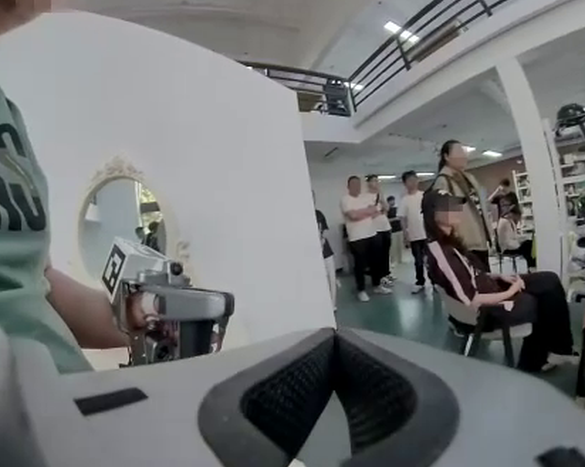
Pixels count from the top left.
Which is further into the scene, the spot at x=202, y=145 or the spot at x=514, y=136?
spot at x=514, y=136
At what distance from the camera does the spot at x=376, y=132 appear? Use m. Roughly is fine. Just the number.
3.0
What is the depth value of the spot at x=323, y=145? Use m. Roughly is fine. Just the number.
3.5
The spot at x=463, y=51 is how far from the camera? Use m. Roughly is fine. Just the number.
1.3
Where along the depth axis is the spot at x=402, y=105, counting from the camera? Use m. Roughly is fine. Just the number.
2.4
